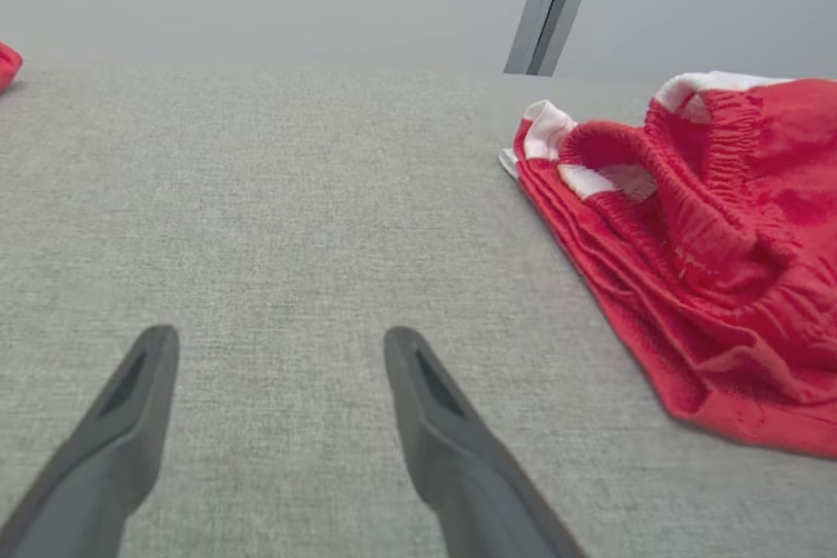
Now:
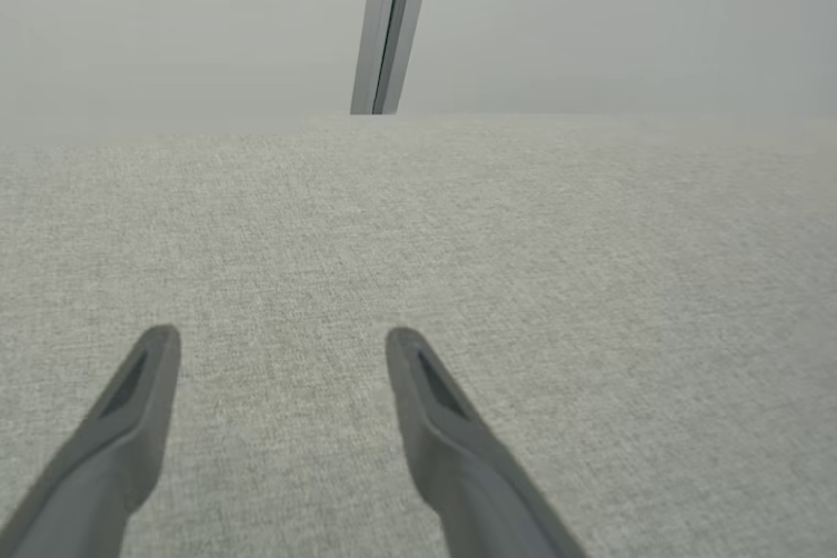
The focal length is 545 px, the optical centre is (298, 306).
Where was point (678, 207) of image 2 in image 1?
hidden
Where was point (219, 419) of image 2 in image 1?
[424, 256]
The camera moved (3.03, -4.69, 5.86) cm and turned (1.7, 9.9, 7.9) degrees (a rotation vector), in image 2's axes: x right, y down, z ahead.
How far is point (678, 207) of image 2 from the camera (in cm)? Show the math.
Same point in image 1: hidden, so can't triangulate
Depth by eye ≈ 25.7 cm
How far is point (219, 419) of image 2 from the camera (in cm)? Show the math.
Same point in image 1: (424, 256)
Lens distortion: small
With the camera's turn undone = (424, 256) rotated by (-1.7, -9.9, -7.9) degrees = (321, 263)
Parallax in y = 263 - 419 = -156 px
Pixels from centre = 263 - 306 = -43 px
Depth = (focal length × move down - pixels from centre × move ahead) / parallax = (545 × (-4.69) - (-43) × 5.86) / (-156) = (-2556.05 - (-251.98)) / (-156) = -2304.07 / (-156) = 14.8 cm
